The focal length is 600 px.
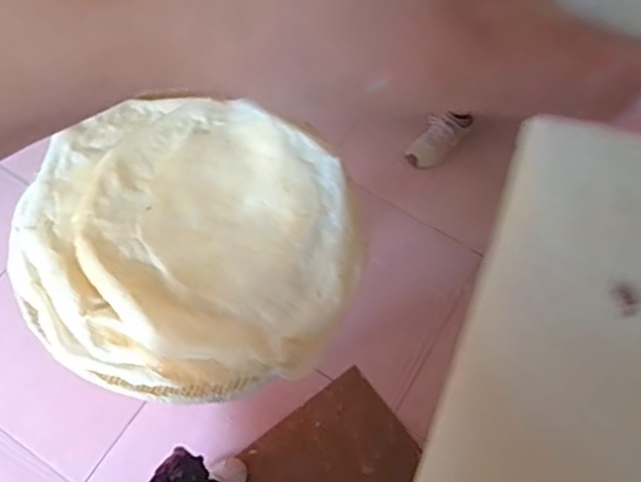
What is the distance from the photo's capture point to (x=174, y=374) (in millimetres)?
833

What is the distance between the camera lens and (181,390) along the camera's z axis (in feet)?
2.811

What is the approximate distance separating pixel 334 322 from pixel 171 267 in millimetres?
259

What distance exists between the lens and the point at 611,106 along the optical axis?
0.137 metres

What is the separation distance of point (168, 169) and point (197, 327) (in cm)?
28.1

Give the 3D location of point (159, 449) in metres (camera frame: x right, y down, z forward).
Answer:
(-0.354, 0.457, 1.302)

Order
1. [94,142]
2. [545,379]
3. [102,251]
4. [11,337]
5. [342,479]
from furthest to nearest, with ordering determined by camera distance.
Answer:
[11,337] > [342,479] > [94,142] > [102,251] > [545,379]

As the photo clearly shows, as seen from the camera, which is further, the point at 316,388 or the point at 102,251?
the point at 316,388

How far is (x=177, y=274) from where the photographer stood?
893 mm

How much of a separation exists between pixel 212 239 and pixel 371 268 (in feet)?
1.801

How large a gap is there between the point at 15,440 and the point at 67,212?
72.3 centimetres

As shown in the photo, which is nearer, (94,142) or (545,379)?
(545,379)

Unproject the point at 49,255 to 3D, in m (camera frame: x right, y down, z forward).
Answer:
(-0.411, 0.022, 0.896)

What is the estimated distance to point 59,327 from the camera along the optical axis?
2.768 feet

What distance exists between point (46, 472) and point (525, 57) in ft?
4.826

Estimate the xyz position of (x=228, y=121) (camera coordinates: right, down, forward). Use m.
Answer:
(-0.155, -0.201, 1.002)

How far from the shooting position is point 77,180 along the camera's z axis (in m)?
0.953

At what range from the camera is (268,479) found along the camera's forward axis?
1.294 meters

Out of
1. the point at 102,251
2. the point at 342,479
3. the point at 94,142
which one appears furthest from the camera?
the point at 342,479

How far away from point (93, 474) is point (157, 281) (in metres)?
0.677

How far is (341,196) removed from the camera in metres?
0.951

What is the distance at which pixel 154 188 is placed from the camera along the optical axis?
958 millimetres
